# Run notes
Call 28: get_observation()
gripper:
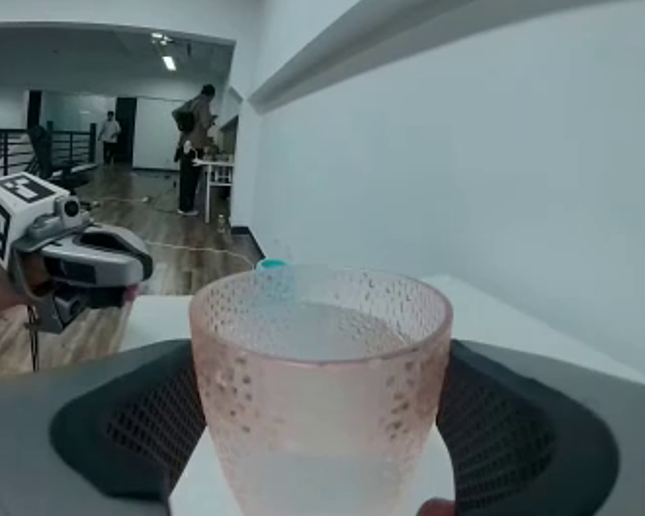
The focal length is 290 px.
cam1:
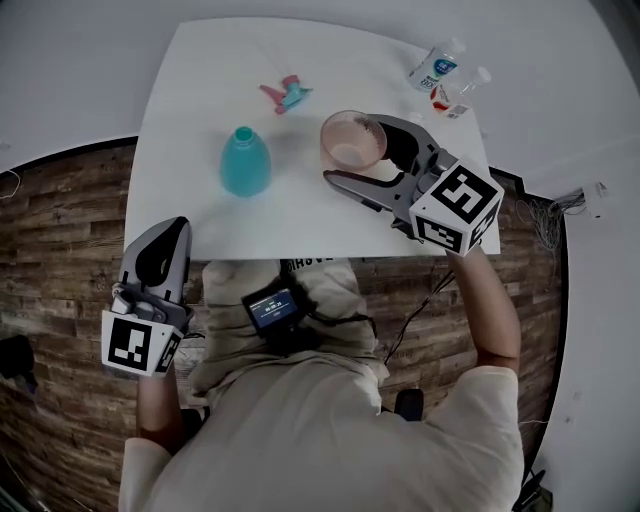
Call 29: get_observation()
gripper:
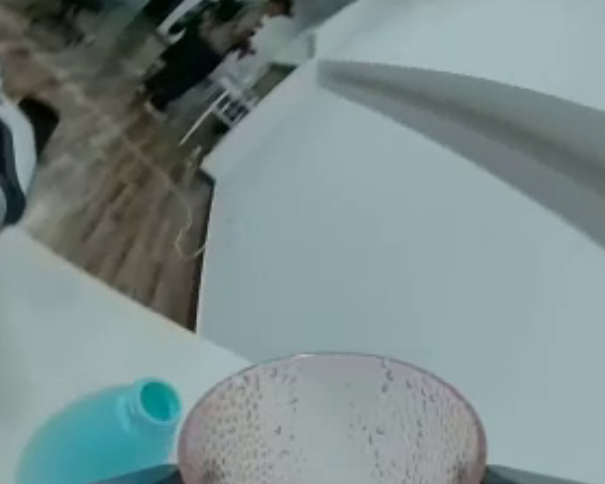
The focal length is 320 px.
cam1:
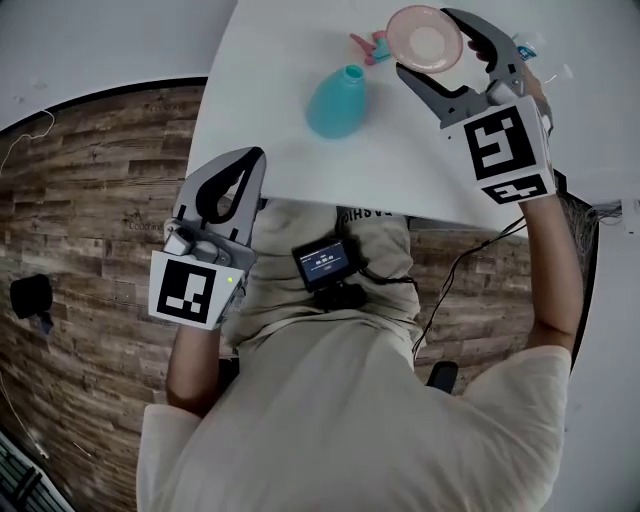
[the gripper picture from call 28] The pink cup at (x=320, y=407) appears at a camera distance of 6.7 centimetres.
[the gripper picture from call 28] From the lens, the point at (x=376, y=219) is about 102.3 centimetres away.
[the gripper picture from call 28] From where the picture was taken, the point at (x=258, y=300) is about 10.7 centimetres away.
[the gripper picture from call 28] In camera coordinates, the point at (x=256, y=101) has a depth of 272.7 centimetres.
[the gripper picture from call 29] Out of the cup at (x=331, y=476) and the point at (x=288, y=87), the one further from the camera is the point at (x=288, y=87).
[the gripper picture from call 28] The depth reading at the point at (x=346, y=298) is 10.8 centimetres.
